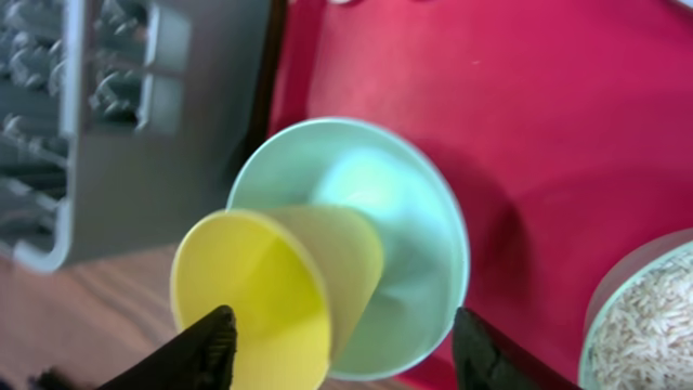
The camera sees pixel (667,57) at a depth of fourteen centimetres.
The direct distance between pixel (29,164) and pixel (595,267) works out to thirty-eight centimetres.
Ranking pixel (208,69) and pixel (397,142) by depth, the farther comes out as pixel (208,69).
